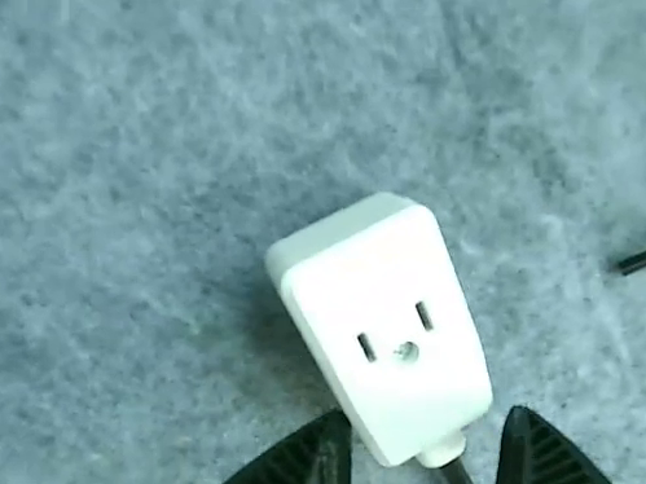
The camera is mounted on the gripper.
(1) Does the width of the white boxy plastic outlet socket at [381, 317] exceed 0.013m? (Y/N)
Solution: Y
